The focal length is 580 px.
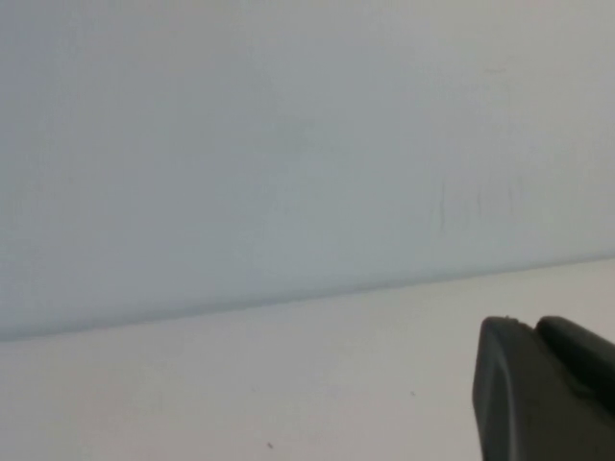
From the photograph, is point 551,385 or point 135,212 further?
point 135,212

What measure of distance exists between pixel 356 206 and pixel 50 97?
1.175ft

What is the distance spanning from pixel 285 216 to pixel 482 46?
294 mm

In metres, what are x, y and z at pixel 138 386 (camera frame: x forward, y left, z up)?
(0.553, 0.156, -0.141)

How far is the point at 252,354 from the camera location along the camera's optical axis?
590 mm

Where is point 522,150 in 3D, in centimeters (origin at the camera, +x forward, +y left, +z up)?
(70.6, -26.4, 10.7)

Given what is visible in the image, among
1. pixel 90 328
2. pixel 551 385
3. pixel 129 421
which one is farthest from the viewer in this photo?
pixel 90 328

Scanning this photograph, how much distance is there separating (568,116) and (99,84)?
0.54m

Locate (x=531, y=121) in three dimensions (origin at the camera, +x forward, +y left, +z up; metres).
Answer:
(0.695, -0.271, 0.139)

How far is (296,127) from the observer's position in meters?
0.66

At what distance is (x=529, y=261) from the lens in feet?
2.50

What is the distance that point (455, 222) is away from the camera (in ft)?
2.38

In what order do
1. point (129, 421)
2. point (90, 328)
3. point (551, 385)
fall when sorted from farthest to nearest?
point (90, 328) → point (129, 421) → point (551, 385)

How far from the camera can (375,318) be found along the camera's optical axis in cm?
64.0

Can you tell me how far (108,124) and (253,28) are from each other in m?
0.19

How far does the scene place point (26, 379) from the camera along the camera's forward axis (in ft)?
1.93

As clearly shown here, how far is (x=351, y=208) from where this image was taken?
703 mm

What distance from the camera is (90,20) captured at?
0.59 metres

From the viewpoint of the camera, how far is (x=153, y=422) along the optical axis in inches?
19.49

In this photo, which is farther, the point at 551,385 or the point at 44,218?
the point at 44,218

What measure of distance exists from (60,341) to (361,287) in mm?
365

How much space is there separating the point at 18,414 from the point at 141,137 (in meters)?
0.30

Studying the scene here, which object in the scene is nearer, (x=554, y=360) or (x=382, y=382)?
(x=554, y=360)
